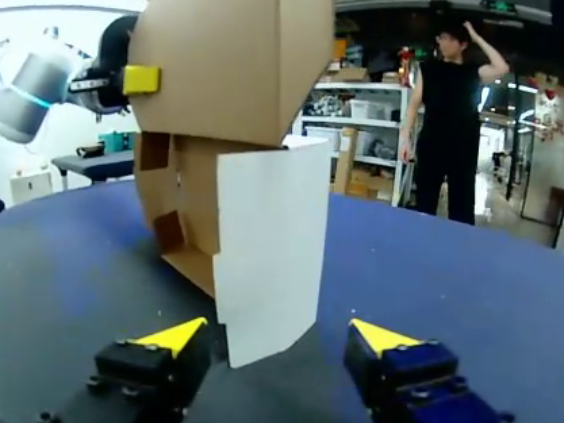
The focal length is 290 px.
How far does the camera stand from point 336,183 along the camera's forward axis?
2.655 meters

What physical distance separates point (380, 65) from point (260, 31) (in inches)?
105.48

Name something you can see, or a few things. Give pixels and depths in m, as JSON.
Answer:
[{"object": "brown box", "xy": [229, 43], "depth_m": 0.134}]

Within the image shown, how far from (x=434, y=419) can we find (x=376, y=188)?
9.091 feet

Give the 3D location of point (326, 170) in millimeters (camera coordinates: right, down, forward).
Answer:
(26, -24, 165)

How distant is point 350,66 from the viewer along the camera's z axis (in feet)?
8.028

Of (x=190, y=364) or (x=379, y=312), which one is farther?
(x=379, y=312)

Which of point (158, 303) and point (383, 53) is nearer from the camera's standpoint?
point (158, 303)

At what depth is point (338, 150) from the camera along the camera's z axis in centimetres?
270.5

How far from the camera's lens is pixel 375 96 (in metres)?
2.597

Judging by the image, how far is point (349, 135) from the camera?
2.496 m

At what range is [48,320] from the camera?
16.7 cm

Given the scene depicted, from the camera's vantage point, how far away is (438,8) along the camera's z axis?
6.867 feet

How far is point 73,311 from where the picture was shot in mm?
188

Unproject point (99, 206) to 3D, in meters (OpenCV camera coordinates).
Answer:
(-0.374, -0.012, 0.495)

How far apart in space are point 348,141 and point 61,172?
2496 millimetres

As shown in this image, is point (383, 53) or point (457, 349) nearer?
point (457, 349)

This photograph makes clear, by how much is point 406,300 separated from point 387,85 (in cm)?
248.1
